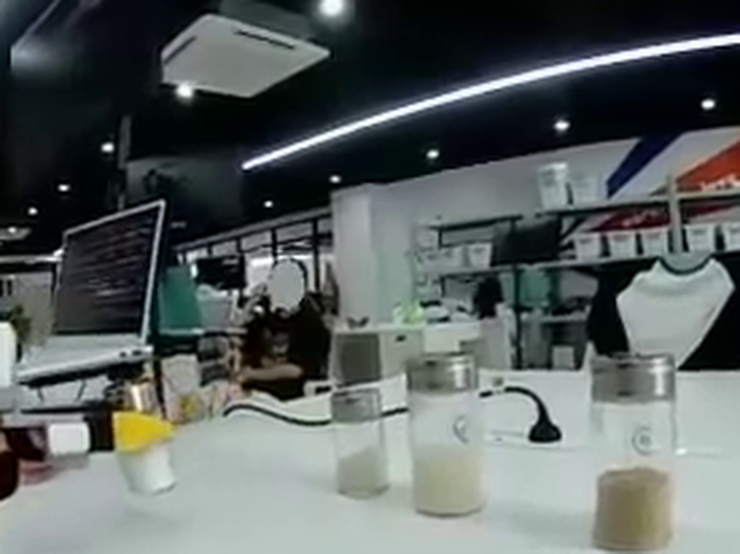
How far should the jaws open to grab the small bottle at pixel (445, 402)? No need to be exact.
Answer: ~2 inches.
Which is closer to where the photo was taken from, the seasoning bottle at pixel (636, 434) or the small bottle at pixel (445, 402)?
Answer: The seasoning bottle.
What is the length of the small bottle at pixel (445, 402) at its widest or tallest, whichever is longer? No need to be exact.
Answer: ~5 inches.
